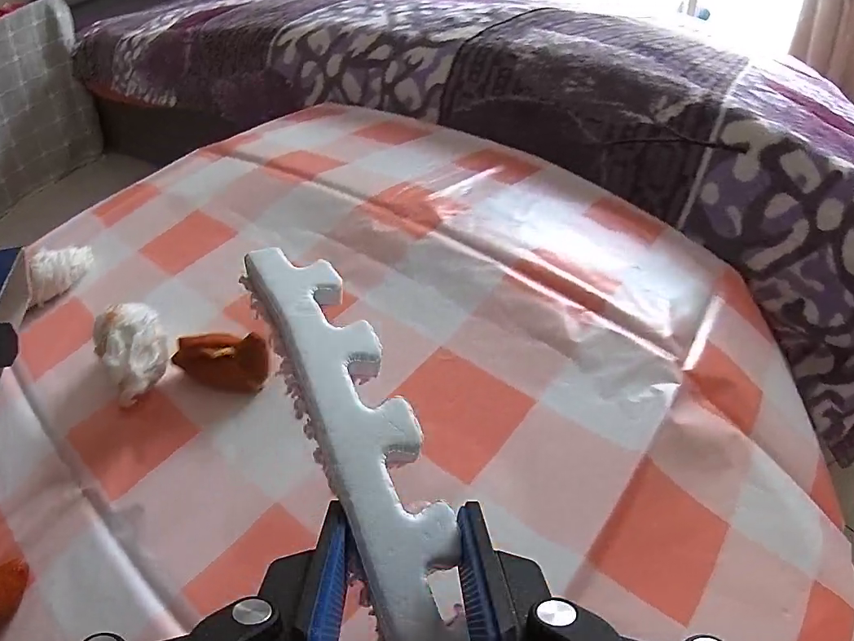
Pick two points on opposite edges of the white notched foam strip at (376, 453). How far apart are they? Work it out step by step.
True size ~ 2.4 cm
Opposite edges: (327, 472), (421, 437)
Apparent size = sqrt((421 - 327)**2 + (472 - 437)**2) = 100 px
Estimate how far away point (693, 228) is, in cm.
35.4
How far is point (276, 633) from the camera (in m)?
0.074
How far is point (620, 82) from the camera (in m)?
0.350
